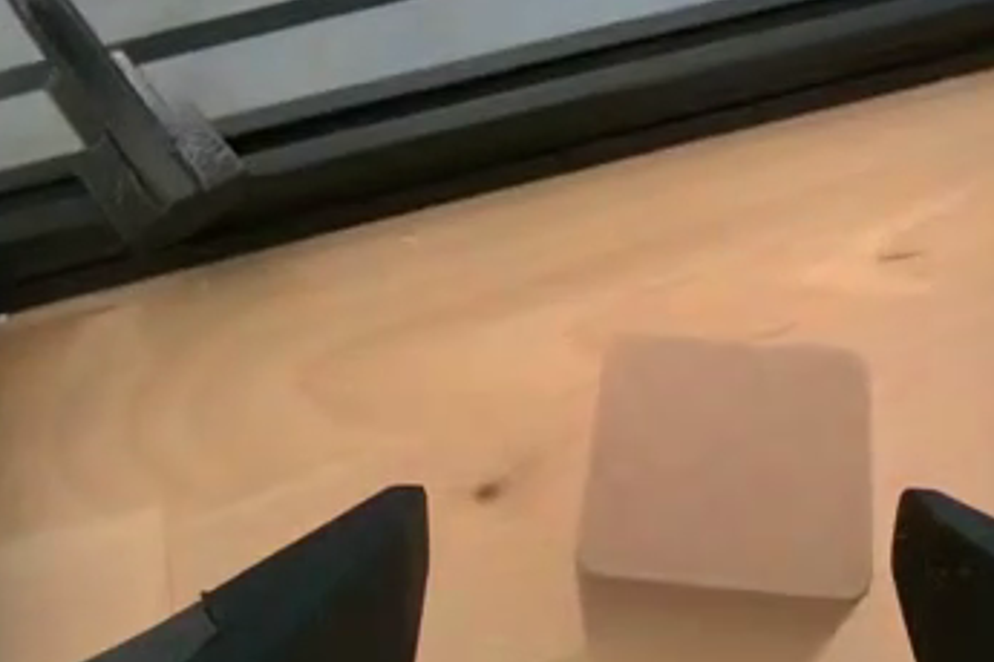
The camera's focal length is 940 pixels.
Input: If a plan requires the metal clamp to be right of the gripper in the camera view, is that requirement met?
Output: No.
Input: After a quarter turn counterclockwise, is the tan block at pixel column 733, row 493 below or above the metal clamp?
Output: Above.
Input: For which would a laser rangefinder at the camera measure a longer light flight time: the tan block at pixel column 733, row 493 or the metal clamp?
Output: The metal clamp.
